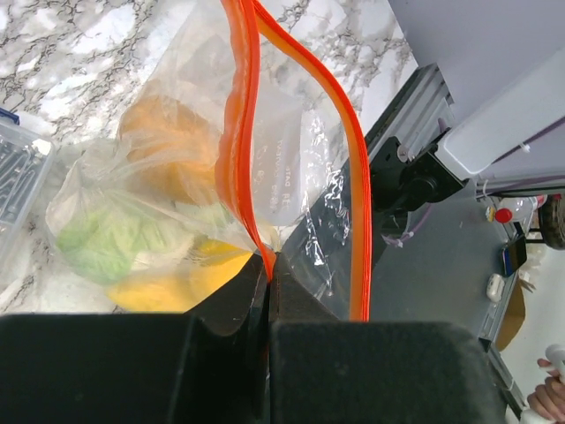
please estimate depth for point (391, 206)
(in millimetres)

~506 millimetres.

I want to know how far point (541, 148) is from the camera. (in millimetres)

~656 millimetres.

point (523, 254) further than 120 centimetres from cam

No.

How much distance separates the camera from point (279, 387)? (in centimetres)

~2.9 centimetres.

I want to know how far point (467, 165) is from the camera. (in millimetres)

~392 millimetres.

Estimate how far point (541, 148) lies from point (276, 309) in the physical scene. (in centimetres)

~77.2 centimetres.

